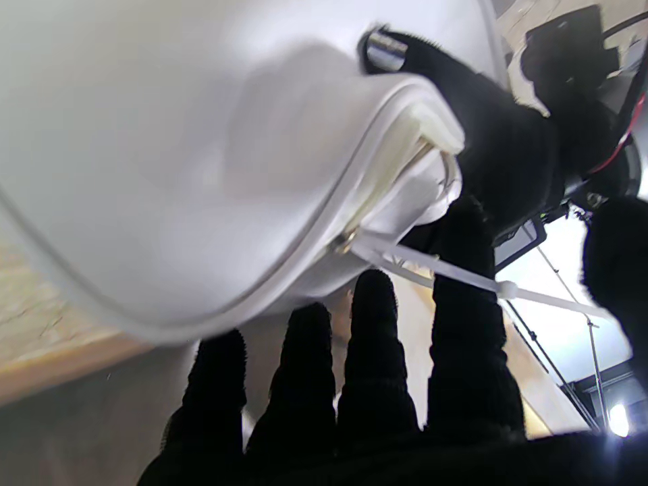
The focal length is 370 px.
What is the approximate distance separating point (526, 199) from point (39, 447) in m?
0.458

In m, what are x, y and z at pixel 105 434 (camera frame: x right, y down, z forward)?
(-0.222, 0.196, 0.395)

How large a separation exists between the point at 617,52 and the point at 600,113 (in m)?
0.035

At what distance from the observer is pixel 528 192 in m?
0.169

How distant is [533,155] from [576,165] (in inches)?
1.32

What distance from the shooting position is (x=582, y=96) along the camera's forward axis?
181 mm

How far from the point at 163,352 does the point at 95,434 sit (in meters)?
0.120

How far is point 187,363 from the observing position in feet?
1.656

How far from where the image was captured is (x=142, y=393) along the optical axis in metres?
0.444

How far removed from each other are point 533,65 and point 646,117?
6.4 centimetres

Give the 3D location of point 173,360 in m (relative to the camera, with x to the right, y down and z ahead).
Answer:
(-0.194, 0.152, 0.497)

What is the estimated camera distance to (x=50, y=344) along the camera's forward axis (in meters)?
0.397

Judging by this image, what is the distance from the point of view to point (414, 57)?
14.7 centimetres

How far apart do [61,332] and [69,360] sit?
0.054 m

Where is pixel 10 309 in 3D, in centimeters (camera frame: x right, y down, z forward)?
(-24.4, 5.2, 30.7)

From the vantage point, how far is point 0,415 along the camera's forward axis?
0.361m

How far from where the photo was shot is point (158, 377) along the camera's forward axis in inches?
18.43

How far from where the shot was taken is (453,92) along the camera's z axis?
0.495 ft
